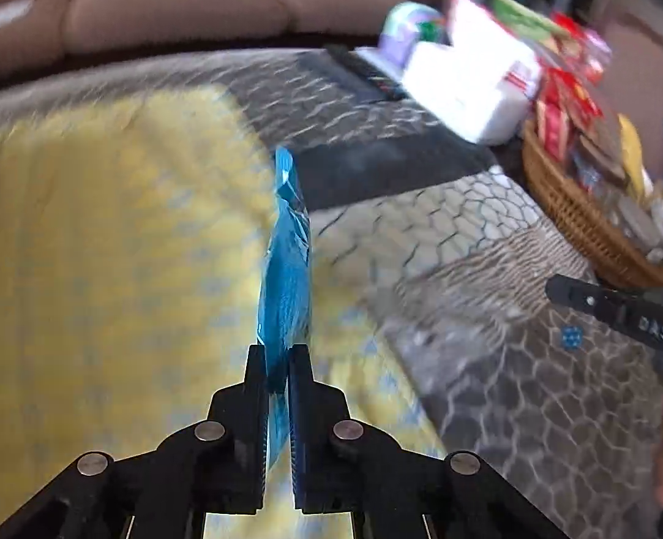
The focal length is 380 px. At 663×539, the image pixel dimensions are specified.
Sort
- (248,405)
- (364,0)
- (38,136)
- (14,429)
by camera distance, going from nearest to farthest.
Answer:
(248,405)
(14,429)
(38,136)
(364,0)

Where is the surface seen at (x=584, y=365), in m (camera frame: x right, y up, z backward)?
(0.254, -0.094, -0.305)

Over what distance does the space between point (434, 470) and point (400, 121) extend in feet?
1.603

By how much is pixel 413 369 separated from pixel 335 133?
0.945ft

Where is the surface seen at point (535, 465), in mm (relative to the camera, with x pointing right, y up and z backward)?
(162, -148, -231)

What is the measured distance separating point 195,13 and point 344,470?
42.15 inches

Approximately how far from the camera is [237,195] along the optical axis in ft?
1.042

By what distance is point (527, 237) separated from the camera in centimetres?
39.9

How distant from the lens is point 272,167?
35.5cm

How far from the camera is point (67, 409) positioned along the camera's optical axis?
17.3 centimetres

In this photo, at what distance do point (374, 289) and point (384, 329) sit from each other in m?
0.035

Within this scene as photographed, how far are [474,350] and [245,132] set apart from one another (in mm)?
311

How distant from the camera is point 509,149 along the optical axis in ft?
1.714

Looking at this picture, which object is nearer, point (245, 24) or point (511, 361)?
point (511, 361)

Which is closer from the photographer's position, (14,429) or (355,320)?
(14,429)

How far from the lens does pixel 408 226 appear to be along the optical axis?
1.154 ft

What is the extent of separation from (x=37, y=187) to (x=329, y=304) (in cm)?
28.3

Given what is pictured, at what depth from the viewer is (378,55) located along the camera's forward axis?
2.031 ft

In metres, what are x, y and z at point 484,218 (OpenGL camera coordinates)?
(0.172, 0.054, -0.396)

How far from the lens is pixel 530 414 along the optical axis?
258mm

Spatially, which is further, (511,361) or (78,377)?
(511,361)

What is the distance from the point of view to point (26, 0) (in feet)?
2.073

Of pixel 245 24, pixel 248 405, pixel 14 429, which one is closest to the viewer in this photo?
pixel 248 405
